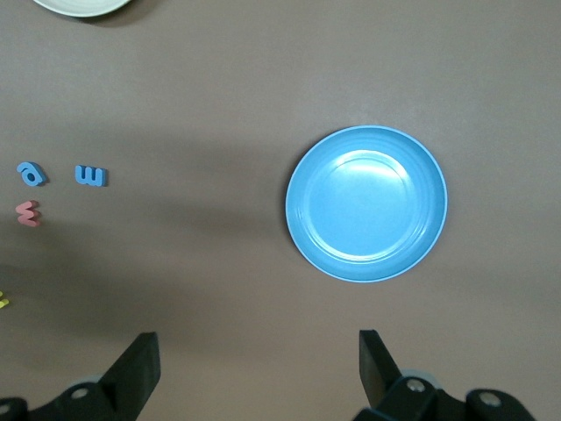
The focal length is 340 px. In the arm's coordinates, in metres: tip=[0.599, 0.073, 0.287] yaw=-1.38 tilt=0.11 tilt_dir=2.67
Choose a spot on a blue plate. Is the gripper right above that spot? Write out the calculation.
Blue plate: at (366, 196)
Going straight down, the gripper lands at: (285, 217)
Gap right in the picture ~ 0.103 m
Gap up in the picture ~ 0.022 m
Picture right, in the arm's axes = (cos(yaw), sin(yaw)) = (cos(-1.38), sin(-1.38)) = (0.190, -0.982)
Picture up, in the arm's axes = (-sin(yaw), cos(yaw)) = (0.982, 0.190)
Move = gap right * picture right + gap up * picture up = 0.103 * (0.190, -0.982) + 0.022 * (0.982, 0.190) = (0.041, -0.097) m
Target = tip + move = (0.599, 0.073) + (0.041, -0.097) = (0.640, -0.024) m
Length of the move = sqrt(0.041**2 + (-0.097)**2) = 0.105 m
Lined up (within 0.02 m)? 0.105 >= 0.02, so no
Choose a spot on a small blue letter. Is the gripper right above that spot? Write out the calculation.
Small blue letter: at (90, 175)
Going straight down, the gripper lands at: (285, 217)
Gap right in the picture ~ -0.256 m
Gap up in the picture ~ 0.052 m
Picture right, in the arm's axes = (cos(yaw), sin(yaw)) = (cos(-1.38), sin(-1.38)) = (0.190, -0.982)
Picture up, in the arm's axes = (-sin(yaw), cos(yaw)) = (0.982, 0.190)
Move = gap right * picture right + gap up * picture up = -0.256 * (0.190, -0.982) + 0.052 * (0.982, 0.190) = (0.002, 0.261) m
Target = tip + move = (0.599, 0.073) + (0.002, 0.261) = (0.601, 0.334) m
Length of the move = sqrt(0.002**2 + 0.261**2) = 0.261 m
Lined up (within 0.02 m)? 0.261 >= 0.02, so no
